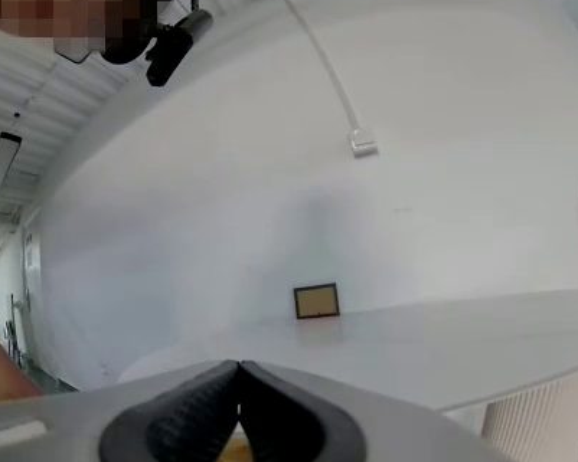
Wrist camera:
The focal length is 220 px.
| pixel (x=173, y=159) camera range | 38.7in |
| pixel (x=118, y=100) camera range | 48.5in |
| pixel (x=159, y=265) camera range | 36.3in |
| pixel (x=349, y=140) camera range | 30.3in |
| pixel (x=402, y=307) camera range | 26.5in |
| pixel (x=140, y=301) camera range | 36.5in |
